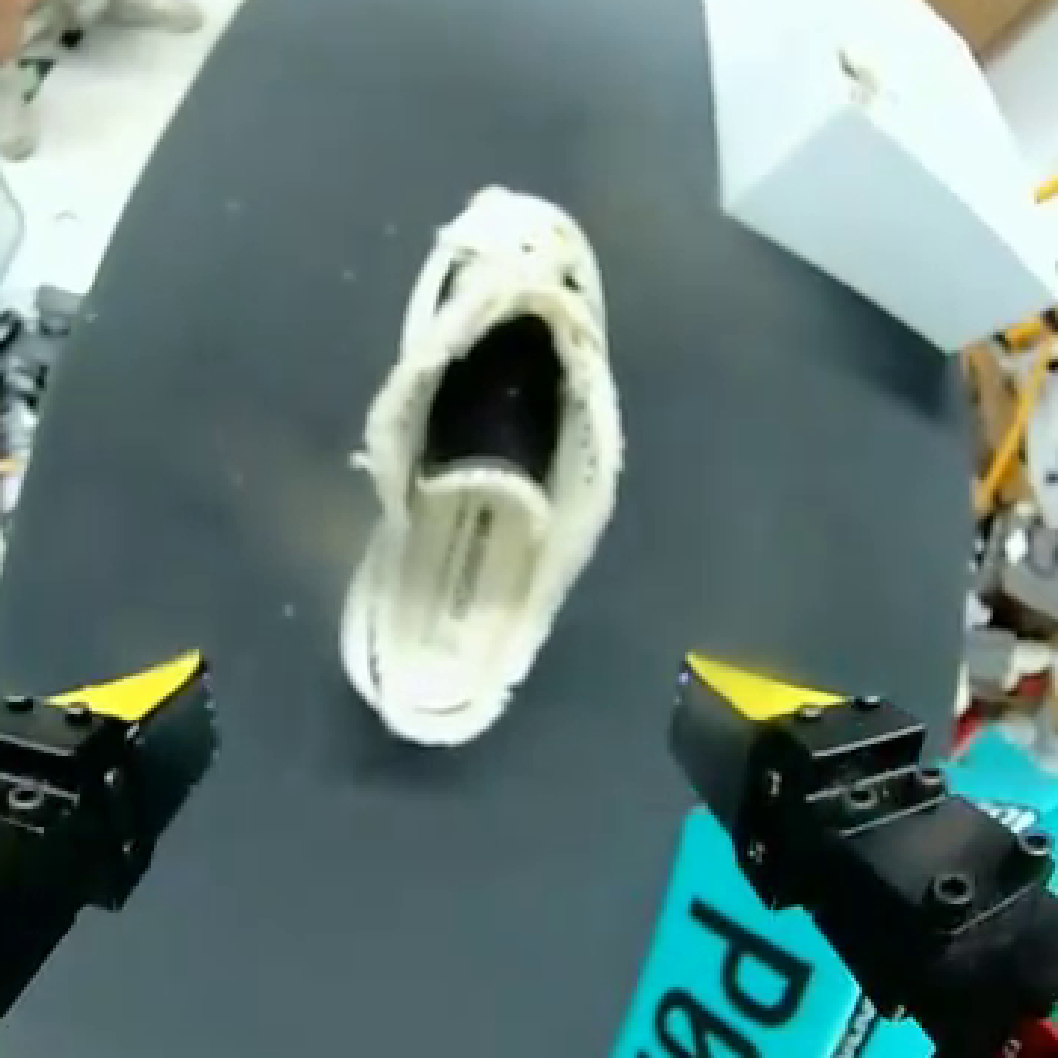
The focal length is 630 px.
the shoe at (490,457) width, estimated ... 9.3 centimeters.
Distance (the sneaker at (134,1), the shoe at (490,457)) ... 159.9 centimeters.
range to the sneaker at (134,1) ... 109.9 centimeters.
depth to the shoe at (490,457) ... 23.5 centimeters.
